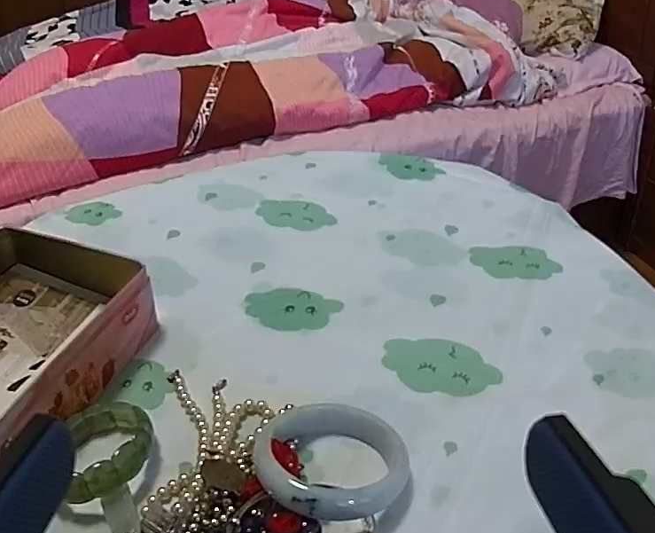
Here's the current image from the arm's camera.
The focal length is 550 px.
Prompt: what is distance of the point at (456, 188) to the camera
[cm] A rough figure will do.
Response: 48cm from the camera.

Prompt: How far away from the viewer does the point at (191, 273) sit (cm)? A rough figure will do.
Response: 40cm or so.

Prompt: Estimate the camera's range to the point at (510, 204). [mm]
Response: Maybe 458mm.

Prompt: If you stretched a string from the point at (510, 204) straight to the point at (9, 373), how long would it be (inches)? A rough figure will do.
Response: Estimated: 16in.

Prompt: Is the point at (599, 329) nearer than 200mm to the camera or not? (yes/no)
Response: No

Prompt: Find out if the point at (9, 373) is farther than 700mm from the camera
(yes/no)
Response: No

